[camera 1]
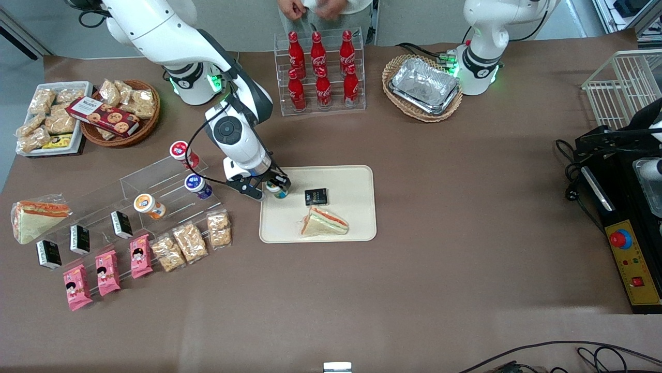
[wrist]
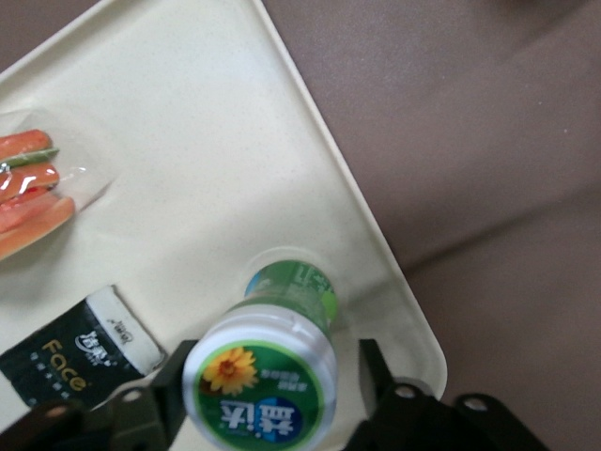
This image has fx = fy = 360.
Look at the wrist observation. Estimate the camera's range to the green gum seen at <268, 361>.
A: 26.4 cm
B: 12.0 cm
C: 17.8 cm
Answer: B
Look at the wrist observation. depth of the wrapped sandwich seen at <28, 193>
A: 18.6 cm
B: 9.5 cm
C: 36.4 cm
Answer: A
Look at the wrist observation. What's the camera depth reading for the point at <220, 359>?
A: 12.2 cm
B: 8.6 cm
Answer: A
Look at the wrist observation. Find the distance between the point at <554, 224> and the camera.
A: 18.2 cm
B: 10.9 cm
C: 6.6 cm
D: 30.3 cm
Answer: A
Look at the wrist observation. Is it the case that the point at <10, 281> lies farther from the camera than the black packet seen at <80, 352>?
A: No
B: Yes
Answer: B
